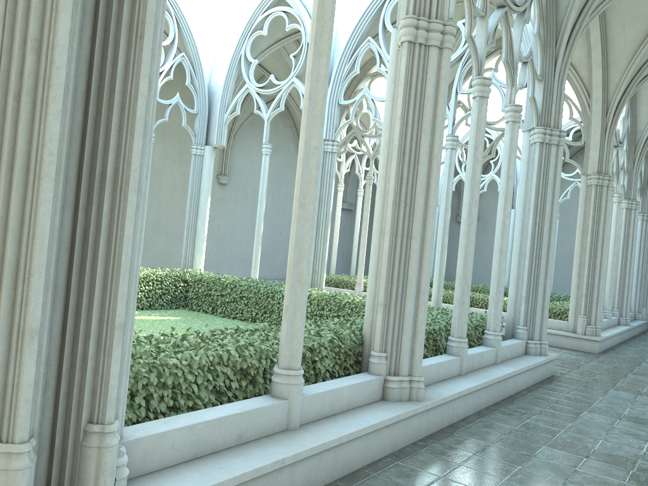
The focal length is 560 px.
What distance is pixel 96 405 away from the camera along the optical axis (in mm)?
2679

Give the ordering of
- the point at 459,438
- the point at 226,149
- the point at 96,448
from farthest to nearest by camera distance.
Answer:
the point at 226,149 → the point at 459,438 → the point at 96,448

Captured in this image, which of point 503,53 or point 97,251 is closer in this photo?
point 97,251

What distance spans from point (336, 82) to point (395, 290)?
7520 mm

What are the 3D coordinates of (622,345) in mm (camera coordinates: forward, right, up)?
(14518, 7719, -2660)

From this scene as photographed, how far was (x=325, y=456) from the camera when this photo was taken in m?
4.14

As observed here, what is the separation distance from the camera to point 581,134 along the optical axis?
23.7 m

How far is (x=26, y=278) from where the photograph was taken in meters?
2.36

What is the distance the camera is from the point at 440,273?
10.3 metres

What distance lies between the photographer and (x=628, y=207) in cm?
1662

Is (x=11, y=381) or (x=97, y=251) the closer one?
(x=11, y=381)

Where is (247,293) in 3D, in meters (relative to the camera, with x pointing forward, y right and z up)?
(11.67, -1.59, -1.06)

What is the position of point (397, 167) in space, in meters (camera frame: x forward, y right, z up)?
(5.43, 0.71, 0.73)

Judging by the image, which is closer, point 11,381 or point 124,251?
point 11,381

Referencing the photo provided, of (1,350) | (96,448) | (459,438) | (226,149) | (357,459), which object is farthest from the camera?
(226,149)

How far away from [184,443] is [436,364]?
361cm

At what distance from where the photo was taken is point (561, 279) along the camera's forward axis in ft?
83.3

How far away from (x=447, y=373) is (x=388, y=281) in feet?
6.10

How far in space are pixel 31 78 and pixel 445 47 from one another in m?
4.16

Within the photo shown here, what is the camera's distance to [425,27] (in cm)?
545

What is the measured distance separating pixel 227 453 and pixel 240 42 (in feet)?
39.0

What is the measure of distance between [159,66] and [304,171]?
4.77 feet

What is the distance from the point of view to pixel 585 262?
42.3 ft
